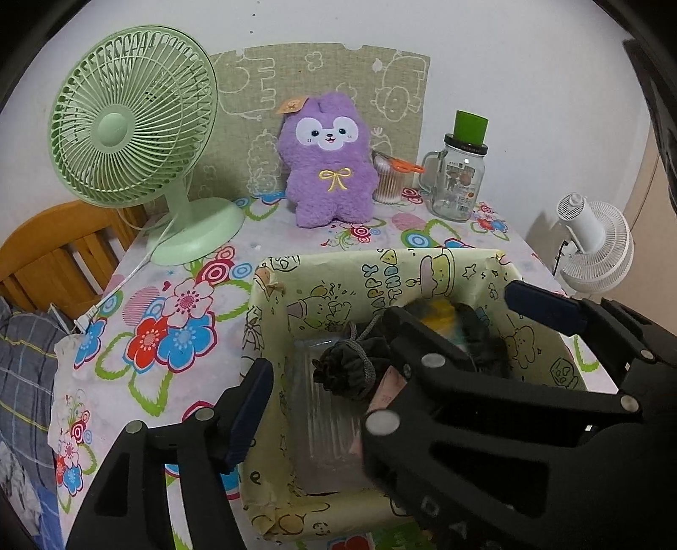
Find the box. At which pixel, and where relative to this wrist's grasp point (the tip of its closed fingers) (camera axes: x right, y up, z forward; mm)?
(338,270), offset (-2, 52, 46)

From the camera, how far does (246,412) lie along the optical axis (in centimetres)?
7.8

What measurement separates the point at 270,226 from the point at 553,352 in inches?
14.92

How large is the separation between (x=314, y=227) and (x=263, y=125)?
21.2 centimetres

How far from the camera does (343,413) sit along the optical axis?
18.6cm

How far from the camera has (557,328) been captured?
9.8cm

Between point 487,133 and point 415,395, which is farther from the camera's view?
point 487,133

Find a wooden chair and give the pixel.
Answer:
(50, 253)

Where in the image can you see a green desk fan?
(135, 126)

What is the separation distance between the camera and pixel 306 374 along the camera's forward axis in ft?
0.68

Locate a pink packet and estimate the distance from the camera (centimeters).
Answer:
(385, 393), 13.4 centimeters

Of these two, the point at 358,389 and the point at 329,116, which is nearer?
the point at 358,389

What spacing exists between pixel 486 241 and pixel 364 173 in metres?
0.22

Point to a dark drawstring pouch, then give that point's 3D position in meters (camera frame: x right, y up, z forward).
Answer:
(350, 368), at (0.006, -0.046, 0.161)

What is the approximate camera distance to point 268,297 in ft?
0.52

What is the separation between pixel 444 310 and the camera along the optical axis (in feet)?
0.60

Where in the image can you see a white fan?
[593,245]

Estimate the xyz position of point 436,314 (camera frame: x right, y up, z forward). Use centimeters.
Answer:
(6.9, -1.4, 18.1)

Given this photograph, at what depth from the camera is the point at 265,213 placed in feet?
1.32

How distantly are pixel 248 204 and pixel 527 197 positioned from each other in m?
0.70

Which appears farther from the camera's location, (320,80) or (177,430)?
(320,80)

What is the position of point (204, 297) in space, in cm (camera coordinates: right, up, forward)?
(-16.0, -0.2, 27.5)

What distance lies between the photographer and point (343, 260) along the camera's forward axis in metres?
0.17
